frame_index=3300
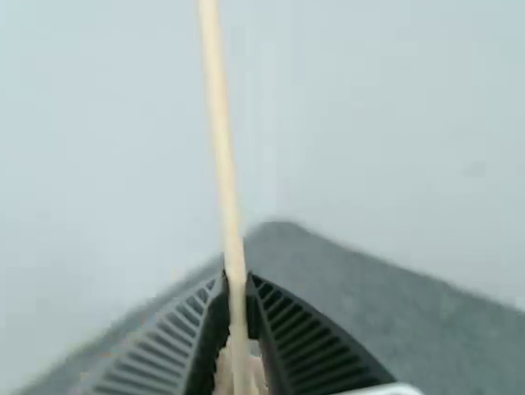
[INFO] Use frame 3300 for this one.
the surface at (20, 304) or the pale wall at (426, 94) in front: The surface at (20, 304)
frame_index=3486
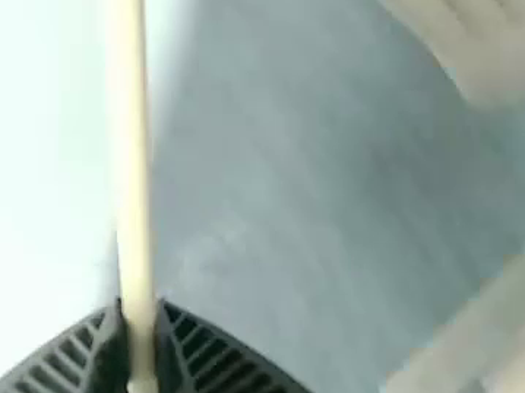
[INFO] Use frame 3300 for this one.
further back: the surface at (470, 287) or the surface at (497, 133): The surface at (470, 287)
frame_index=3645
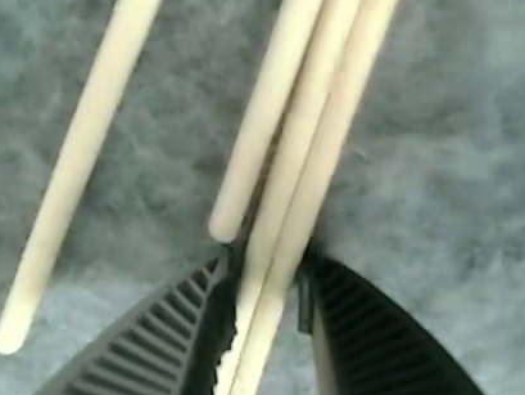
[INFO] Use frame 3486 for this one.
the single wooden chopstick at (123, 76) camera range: 11 cm
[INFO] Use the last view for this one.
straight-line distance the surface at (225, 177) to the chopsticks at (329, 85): 3 cm
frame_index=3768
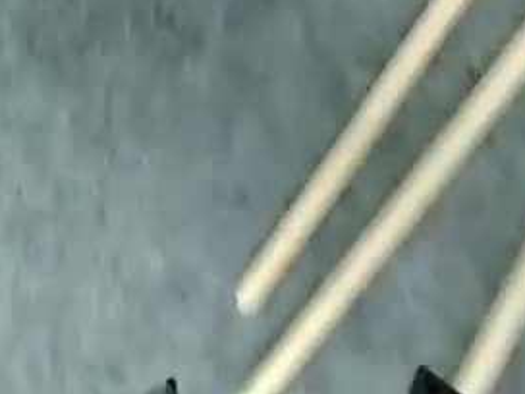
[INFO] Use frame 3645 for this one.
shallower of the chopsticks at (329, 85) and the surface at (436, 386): The surface at (436, 386)
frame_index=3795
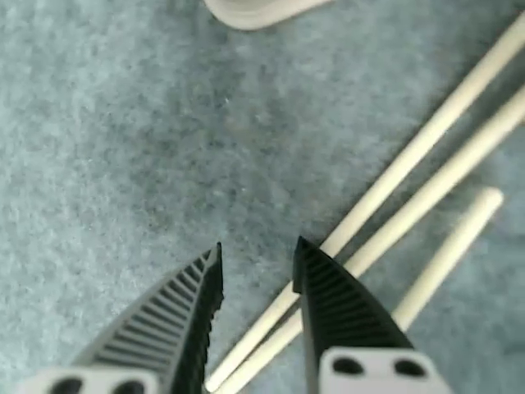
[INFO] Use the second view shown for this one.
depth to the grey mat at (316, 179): 41 cm
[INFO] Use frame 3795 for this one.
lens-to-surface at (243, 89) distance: 14 cm
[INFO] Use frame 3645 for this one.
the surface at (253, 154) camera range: 11 cm
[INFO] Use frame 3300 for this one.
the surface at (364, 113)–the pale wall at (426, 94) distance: 10 cm
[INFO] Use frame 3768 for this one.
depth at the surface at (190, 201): 23 cm
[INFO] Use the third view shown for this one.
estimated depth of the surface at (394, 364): 9 cm
